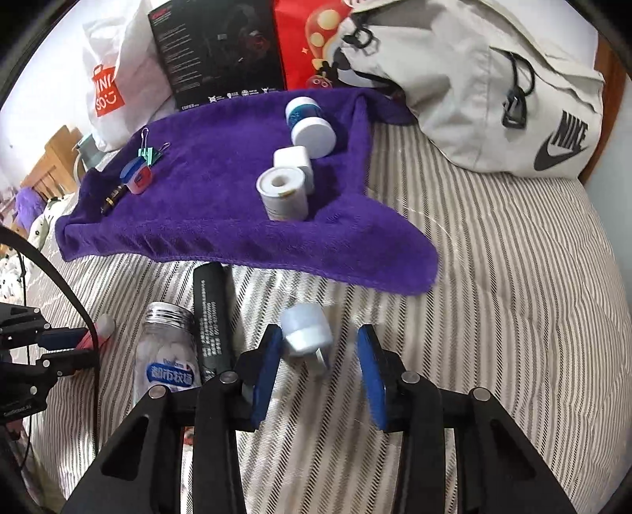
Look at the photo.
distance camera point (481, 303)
12.6 centimetres
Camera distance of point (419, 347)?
11.8 centimetres
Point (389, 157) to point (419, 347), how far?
16.5 centimetres
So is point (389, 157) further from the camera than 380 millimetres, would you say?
no
